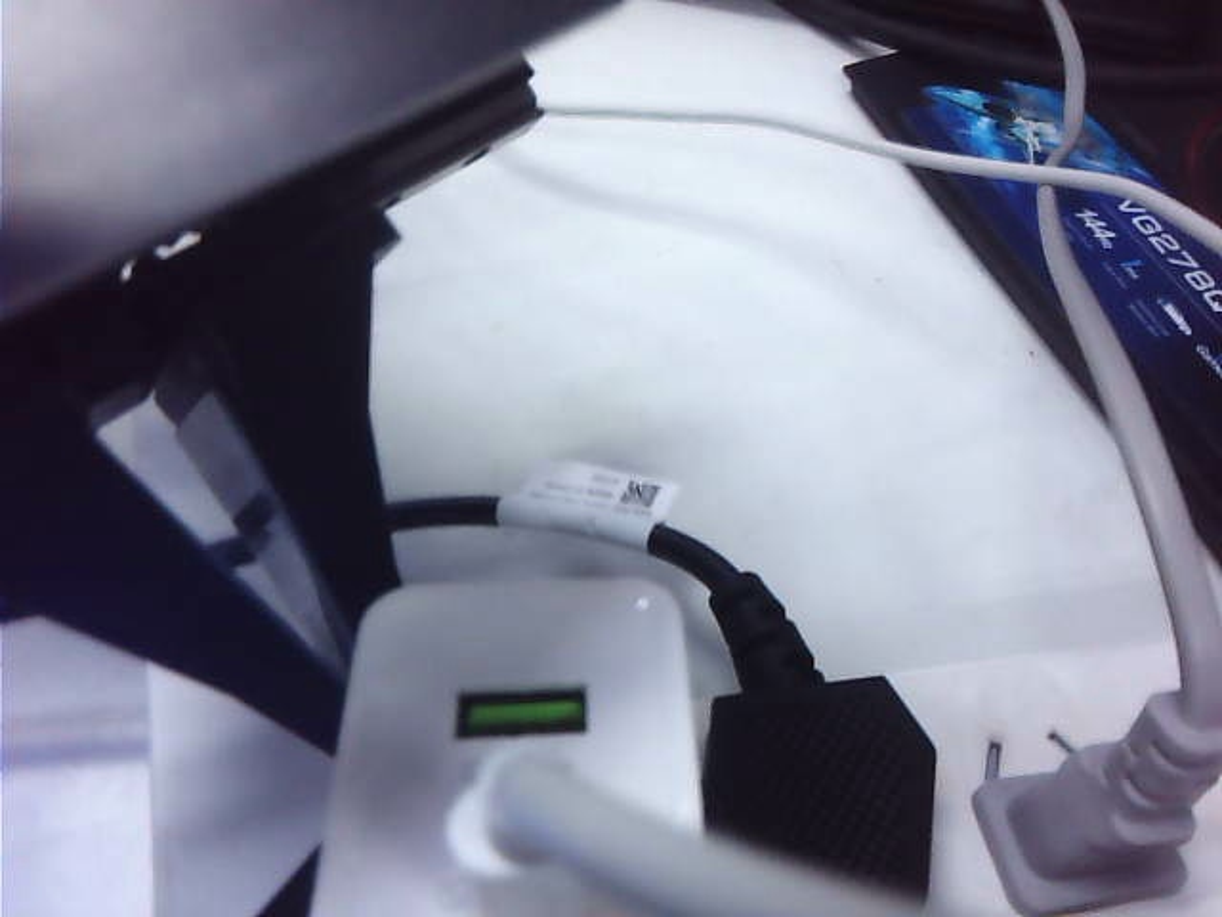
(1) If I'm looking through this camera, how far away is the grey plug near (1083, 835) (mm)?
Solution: About 133 millimeters.
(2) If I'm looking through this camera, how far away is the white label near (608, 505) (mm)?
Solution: About 182 millimeters.
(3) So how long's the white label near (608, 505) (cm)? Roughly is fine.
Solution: Roughly 3 centimeters.
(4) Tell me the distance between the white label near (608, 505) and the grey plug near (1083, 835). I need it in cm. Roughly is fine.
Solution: My estimate is 10 centimeters.
